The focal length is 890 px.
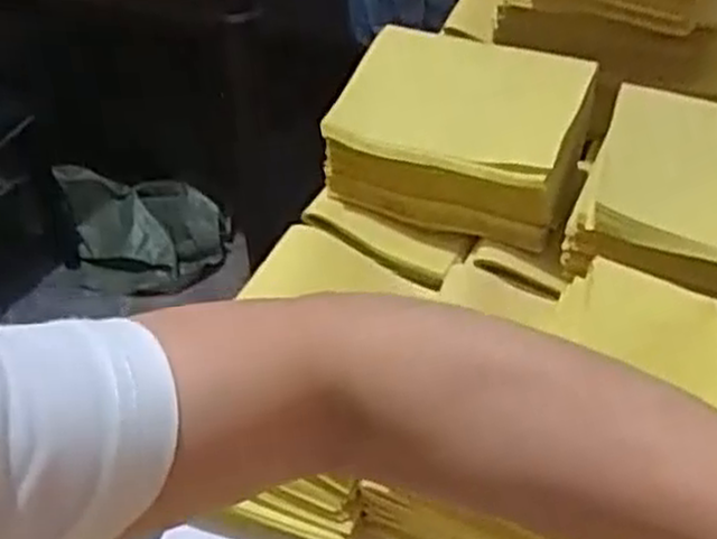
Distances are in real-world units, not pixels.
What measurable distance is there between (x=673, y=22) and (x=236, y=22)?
115.9 centimetres

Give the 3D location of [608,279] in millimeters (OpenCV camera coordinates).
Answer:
(140, 6, 499)

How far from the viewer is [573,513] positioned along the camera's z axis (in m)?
0.271

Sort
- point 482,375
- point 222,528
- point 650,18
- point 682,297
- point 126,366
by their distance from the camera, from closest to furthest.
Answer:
point 126,366, point 482,375, point 682,297, point 222,528, point 650,18

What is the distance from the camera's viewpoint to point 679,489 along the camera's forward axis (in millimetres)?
256

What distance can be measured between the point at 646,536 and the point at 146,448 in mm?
147

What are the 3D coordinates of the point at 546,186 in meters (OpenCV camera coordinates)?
(0.124, -0.055, 0.589)

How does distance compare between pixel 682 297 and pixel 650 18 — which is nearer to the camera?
pixel 682 297

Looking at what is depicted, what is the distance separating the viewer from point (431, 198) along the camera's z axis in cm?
63.3

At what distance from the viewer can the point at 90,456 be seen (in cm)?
22.9

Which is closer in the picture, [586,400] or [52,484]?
[52,484]

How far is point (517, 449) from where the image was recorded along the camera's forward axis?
26.9 centimetres

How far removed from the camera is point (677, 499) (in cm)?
25.6

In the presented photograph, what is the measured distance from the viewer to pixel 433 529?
539 mm

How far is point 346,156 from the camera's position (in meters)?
0.641

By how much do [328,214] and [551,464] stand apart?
42.8 centimetres

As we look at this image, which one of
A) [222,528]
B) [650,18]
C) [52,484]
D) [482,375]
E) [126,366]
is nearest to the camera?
[52,484]

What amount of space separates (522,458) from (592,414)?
0.081ft

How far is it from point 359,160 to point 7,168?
1.767 m

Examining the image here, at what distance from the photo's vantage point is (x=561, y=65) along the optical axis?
2.168ft

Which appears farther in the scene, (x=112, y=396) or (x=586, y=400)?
(x=586, y=400)

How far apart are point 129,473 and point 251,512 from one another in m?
0.325

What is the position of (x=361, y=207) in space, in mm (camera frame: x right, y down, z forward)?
(2, -46, 663)
